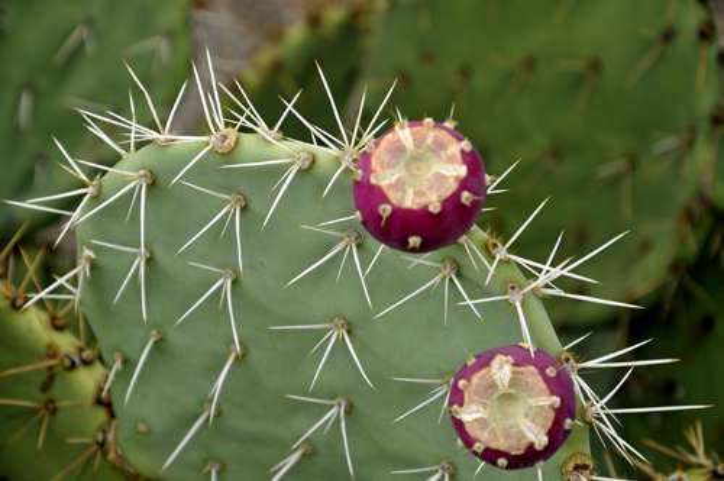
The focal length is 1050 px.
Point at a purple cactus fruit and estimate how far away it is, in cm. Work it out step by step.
Location: (419, 186)
Endpoints: (372, 236), (465, 139)
Size in pixels = √((465 - 372)² + (236 - 139)²) = 134 px
Actual size ≈ 4.4 cm
Depth = focal length × actual size / size in pixels = 1050 × 4.4 / 134 = 34.5 cm
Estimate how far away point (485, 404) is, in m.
0.355
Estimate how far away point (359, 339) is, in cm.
45.8
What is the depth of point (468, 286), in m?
0.419
